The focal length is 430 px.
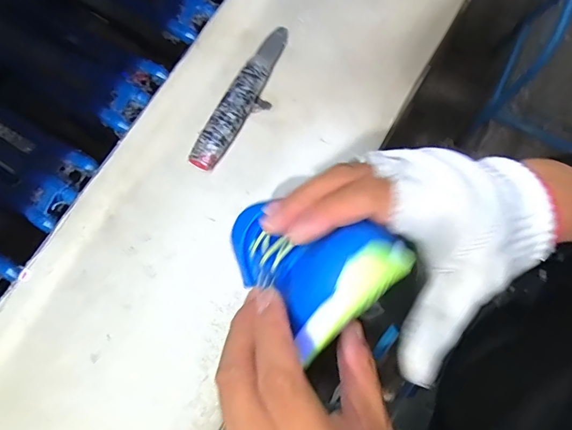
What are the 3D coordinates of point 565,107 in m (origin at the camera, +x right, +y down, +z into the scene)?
(0.759, -0.292, 1.167)

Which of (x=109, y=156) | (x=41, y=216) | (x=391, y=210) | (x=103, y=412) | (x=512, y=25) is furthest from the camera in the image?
(x=512, y=25)

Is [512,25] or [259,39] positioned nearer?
[259,39]

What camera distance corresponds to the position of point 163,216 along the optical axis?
0.407 m

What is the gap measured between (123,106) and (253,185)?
205 millimetres

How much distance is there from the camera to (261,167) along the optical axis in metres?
0.420

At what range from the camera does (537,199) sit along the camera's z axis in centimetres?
25.3

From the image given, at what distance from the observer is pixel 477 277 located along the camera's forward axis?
23.9cm

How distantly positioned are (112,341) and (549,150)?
113.3 centimetres

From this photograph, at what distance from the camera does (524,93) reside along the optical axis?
1.160 meters

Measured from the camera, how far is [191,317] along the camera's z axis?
0.389 metres

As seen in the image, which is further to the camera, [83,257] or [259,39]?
[259,39]

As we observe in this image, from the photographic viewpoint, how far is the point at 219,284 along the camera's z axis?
1.295 ft

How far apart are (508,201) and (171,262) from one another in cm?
28.5

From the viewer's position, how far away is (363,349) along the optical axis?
242 mm

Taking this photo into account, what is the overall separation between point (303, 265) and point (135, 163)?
0.826 feet

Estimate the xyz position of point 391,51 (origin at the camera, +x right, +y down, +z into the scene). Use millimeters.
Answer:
(109, -168, 441)

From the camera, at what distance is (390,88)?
1.415ft

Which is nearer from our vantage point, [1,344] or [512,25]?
[1,344]

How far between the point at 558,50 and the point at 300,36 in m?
0.978

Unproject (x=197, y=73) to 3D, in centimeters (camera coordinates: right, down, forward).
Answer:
(-9.0, -14.3, 43.7)

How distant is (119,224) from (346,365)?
0.872 feet

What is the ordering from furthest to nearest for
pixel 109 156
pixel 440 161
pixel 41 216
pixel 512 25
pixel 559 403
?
pixel 512 25
pixel 41 216
pixel 109 156
pixel 559 403
pixel 440 161
